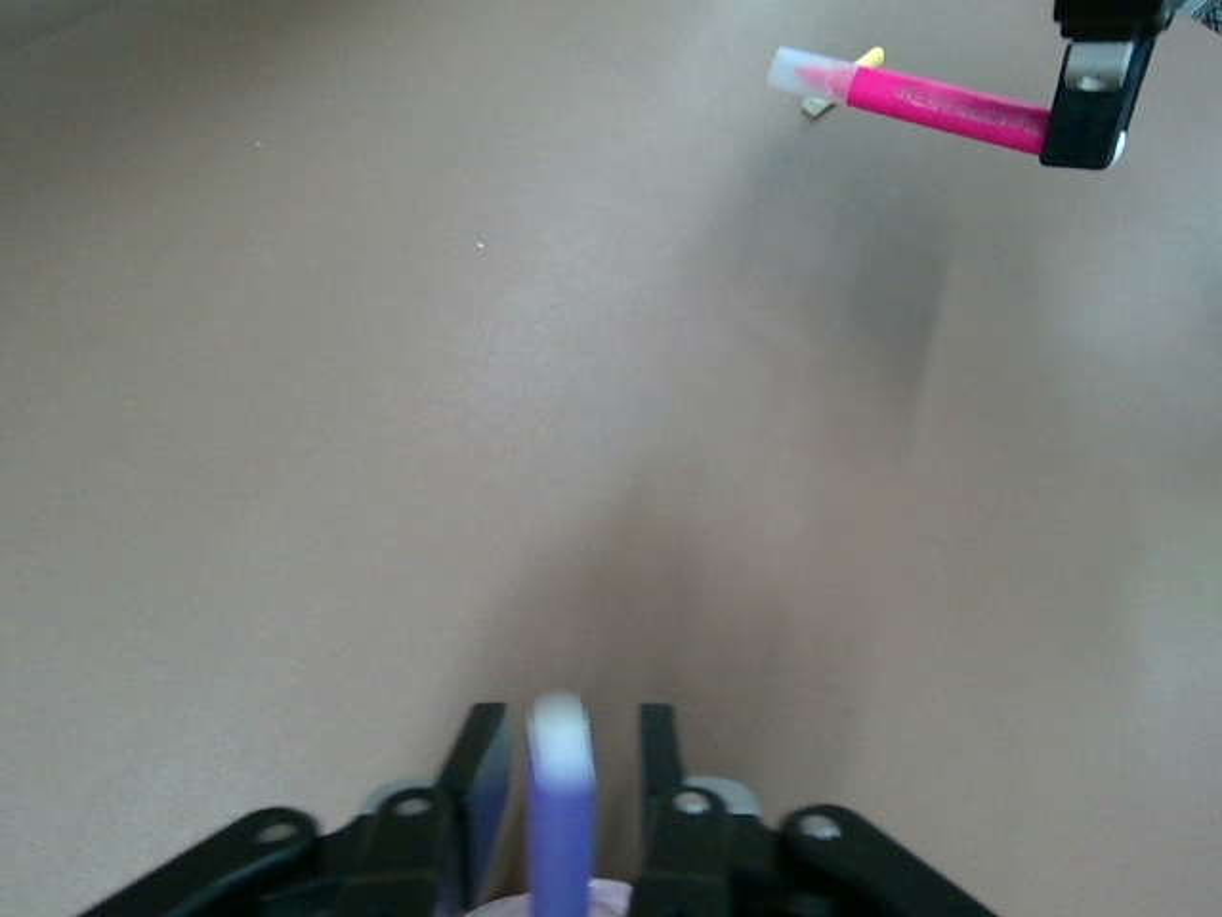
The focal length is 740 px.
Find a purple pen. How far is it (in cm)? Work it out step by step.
Location: (558, 726)
Edge pixels: (527, 805), (594, 805)
Size in the image = 594 − 527 = 67 px
True size ≈ 1.2 cm
Depth = focal length × true size ÷ size in the image = 740 × 1.2 ÷ 67 = 13.3 cm
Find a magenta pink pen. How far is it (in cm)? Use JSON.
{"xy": [990, 119], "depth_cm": 32.0}
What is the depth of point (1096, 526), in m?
0.450
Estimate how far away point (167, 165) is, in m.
0.373
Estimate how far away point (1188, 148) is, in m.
0.742
